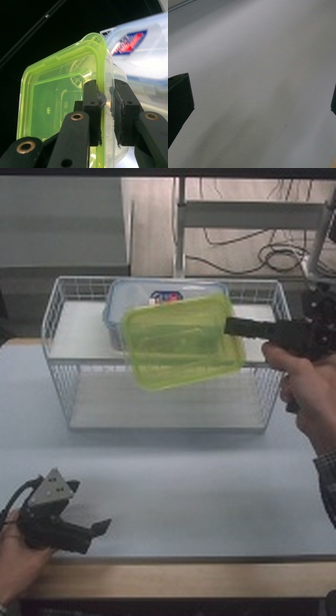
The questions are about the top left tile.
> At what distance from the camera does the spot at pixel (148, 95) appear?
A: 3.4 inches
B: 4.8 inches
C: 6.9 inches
C: 6.9 inches
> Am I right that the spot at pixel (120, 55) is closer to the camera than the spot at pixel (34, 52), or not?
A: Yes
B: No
A: Yes
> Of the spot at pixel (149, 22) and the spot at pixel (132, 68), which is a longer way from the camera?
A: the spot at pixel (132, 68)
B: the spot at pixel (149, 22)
B: the spot at pixel (149, 22)
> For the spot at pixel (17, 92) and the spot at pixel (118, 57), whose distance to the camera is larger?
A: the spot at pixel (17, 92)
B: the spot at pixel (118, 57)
A: the spot at pixel (17, 92)
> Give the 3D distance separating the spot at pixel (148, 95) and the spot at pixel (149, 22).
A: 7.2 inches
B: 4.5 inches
B: 4.5 inches
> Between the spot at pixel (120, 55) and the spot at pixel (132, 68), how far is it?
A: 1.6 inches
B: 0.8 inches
A: 1.6 inches
